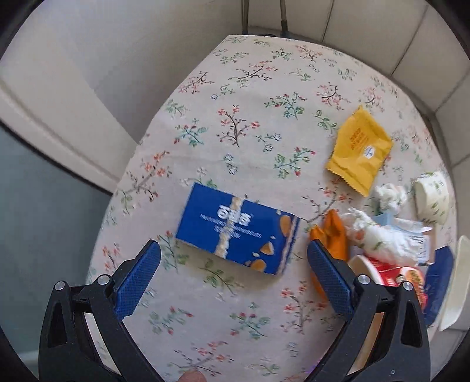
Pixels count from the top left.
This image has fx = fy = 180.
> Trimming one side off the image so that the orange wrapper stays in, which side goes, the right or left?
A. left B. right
A.
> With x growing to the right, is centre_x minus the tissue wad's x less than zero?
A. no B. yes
B.
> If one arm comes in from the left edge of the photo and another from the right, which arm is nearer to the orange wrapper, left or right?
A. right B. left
A.
